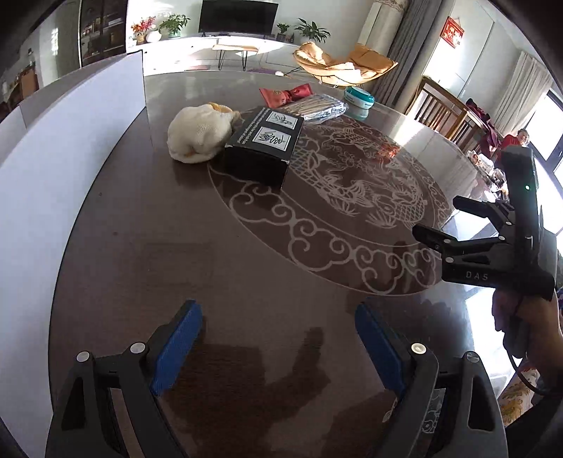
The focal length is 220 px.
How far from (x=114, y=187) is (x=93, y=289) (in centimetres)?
9.9

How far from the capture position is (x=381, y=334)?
81 millimetres

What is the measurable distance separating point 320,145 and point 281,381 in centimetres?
24.9

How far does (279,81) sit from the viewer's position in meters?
0.37

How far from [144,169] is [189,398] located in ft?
0.64

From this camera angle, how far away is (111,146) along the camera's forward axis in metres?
0.18

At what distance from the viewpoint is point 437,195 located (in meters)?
0.27

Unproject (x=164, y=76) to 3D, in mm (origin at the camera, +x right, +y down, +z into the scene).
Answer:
(-247, -371, 324)

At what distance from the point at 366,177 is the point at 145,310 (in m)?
0.25

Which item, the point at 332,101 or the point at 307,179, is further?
the point at 332,101

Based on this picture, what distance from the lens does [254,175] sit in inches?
7.05

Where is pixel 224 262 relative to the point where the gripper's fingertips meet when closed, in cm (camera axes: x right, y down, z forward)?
(-3.4, -2.3, 1.3)

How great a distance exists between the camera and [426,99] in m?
1.46

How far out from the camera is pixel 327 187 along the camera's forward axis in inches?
8.07

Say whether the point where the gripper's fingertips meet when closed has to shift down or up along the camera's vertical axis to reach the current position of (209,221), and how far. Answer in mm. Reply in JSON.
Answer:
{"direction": "up", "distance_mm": 52}

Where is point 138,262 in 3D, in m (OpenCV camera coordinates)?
(-0.095, 0.013, 0.128)

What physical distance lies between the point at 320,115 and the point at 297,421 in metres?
0.35

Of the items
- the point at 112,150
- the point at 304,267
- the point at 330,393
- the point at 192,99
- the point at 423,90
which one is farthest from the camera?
the point at 423,90

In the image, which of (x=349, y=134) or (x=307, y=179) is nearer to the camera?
(x=307, y=179)

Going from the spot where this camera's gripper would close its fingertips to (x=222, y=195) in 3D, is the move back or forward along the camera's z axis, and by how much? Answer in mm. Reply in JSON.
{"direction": "forward", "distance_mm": 42}

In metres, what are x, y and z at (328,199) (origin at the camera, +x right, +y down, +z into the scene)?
(0.048, -0.041, 0.195)

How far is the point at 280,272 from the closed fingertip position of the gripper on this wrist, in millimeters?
23

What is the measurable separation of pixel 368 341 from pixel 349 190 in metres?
0.16

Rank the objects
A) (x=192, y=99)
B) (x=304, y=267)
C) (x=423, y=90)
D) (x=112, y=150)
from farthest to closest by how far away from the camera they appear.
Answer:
1. (x=423, y=90)
2. (x=192, y=99)
3. (x=112, y=150)
4. (x=304, y=267)

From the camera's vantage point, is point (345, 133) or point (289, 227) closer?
point (289, 227)

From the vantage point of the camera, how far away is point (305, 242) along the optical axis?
0.17 metres

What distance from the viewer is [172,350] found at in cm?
7.4
